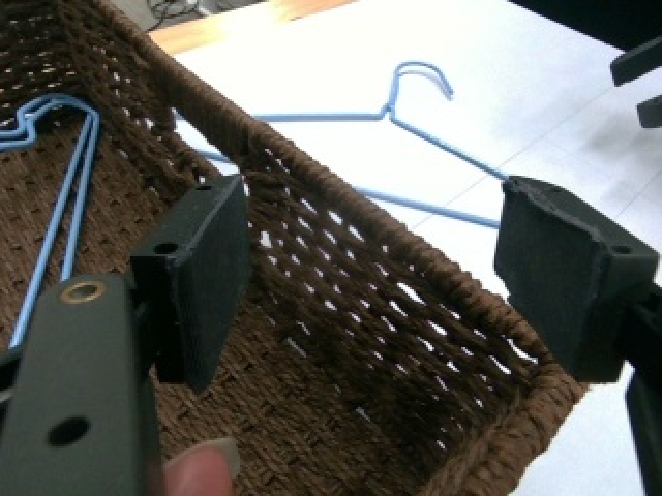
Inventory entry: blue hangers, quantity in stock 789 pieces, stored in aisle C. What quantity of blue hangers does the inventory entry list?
789 pieces
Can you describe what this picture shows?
A dark gripper with two open jaws is held over a brown woven basket, with blue hangers inside the basket and on the white surface beside it.
How much distance separates the camera from the spot at (363, 319), in meters? Format: JSON
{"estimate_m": 0.180}
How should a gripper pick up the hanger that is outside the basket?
Close the jaws gently around its thin frame or neck and lift it slowly so the hook doesn't snag.
What's the depth to the basket wall @ (216, 114), in meters? Format: JSON
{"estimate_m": 0.200}
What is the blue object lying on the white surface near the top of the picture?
A clothes hanger
Compute the norm of the vector from the spot at (94, 261) to the basket wall @ (216, 114). Give it in meters. Format: JSON
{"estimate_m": 0.130}
